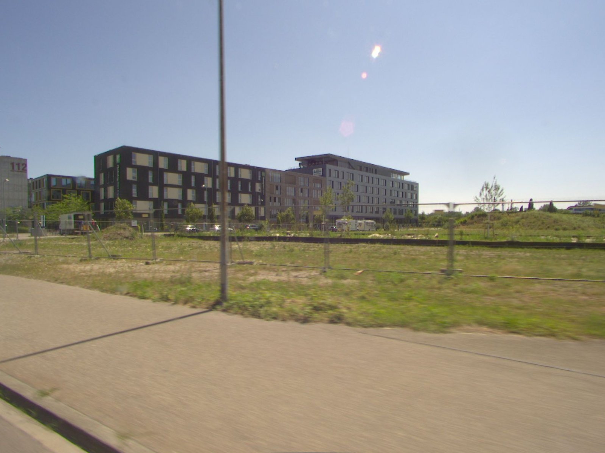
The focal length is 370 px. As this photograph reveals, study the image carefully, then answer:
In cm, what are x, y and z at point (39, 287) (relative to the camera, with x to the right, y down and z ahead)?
(-626, 140, 895)

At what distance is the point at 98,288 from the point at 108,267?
4.76 metres

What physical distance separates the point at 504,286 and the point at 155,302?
7.41 meters

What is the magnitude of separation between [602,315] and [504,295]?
5.83 ft

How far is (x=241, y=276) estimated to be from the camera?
1060cm

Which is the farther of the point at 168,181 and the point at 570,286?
the point at 168,181

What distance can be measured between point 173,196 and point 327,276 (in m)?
75.0

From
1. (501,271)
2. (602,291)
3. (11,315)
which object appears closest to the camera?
(11,315)

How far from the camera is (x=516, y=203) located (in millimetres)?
8966

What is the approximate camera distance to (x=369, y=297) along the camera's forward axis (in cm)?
684

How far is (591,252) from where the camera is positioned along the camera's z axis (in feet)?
66.7

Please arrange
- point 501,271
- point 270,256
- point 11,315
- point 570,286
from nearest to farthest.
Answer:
point 11,315
point 570,286
point 501,271
point 270,256

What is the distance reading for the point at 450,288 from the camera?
8.14 metres

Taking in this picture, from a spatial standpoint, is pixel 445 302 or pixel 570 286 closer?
pixel 445 302

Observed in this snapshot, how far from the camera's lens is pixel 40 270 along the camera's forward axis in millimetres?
11343

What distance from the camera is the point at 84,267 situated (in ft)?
42.7

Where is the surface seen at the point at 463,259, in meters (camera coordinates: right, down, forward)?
(7.21, 1.43, 16.49)

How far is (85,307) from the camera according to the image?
6674 millimetres

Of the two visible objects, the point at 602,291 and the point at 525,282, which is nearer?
the point at 602,291

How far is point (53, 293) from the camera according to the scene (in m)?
8.19

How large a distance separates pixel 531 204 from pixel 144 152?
3020 inches

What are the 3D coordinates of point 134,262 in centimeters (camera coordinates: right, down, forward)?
(-634, 133, 1417)

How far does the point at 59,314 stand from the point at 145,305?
1304 mm
